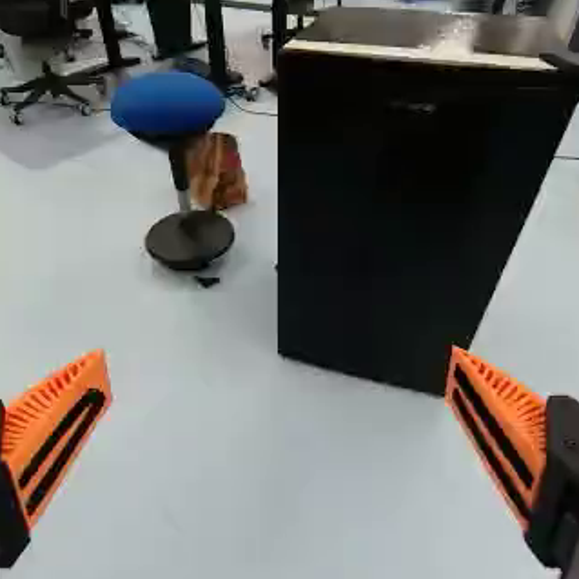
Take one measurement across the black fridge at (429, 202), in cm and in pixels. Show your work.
True size ~ 44.6 cm
Endpoints: (277, 190), (529, 210)
Size in the image = sqrt((529 - 277)**2 + (210 - 190)**2) = 253 px
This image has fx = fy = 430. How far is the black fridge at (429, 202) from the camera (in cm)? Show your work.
Depth = focal length * true size / size in the image = 430 * 44.6 / 253 = 75.8 cm
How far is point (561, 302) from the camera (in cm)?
132.2
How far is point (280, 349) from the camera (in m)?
1.175
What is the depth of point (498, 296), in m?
1.343
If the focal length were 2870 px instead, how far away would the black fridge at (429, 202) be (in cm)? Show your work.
Depth = focal length * true size / size in the image = 2870 * 44.6 / 253 = 505.9 cm
